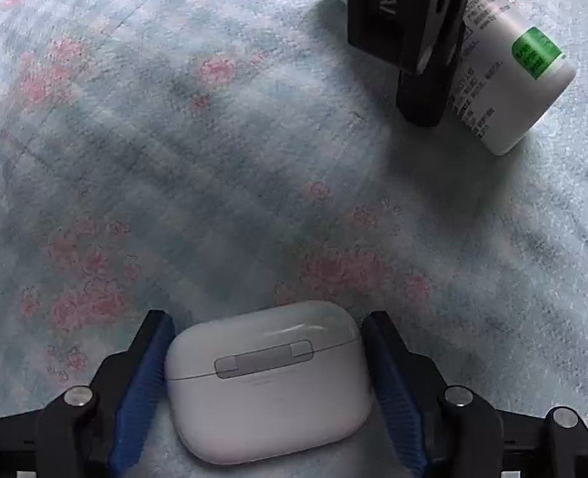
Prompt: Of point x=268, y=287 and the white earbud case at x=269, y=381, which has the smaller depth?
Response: the white earbud case at x=269, y=381

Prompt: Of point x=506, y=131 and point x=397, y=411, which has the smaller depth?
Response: point x=397, y=411

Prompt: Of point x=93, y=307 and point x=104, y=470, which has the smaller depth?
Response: point x=104, y=470

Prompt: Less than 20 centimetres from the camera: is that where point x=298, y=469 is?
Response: yes

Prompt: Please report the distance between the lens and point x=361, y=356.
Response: approximately 10.4 centimetres

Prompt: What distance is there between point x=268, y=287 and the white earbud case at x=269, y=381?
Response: approximately 3.6 centimetres

